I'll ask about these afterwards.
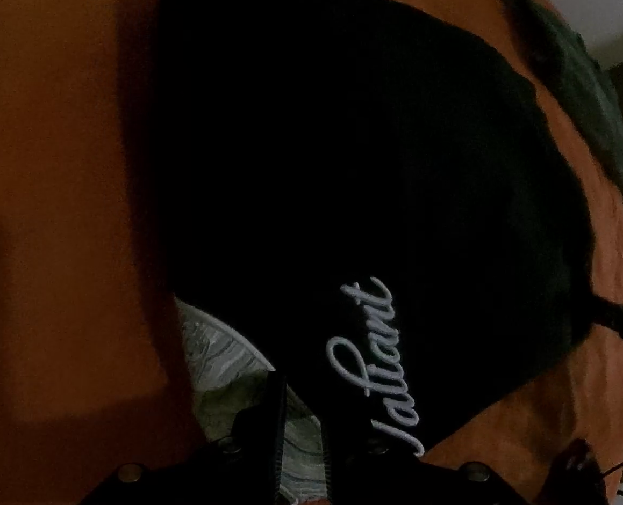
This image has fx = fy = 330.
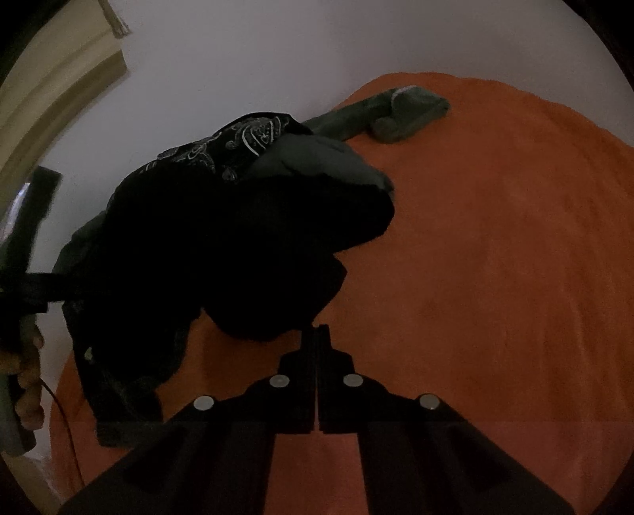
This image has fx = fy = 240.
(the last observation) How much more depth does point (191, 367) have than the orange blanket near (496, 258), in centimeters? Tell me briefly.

4.1 centimeters, approximately.

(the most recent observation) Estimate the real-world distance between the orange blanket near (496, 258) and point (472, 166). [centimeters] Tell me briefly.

About 16.3 centimeters apart.

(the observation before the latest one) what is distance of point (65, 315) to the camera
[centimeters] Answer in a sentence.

It's about 10.3 centimeters away.

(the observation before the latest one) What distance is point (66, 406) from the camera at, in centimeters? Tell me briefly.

Looks like 9.5 centimeters.

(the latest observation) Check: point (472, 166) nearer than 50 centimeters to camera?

yes

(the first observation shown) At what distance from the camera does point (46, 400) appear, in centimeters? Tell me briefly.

Roughly 9.1 centimeters.

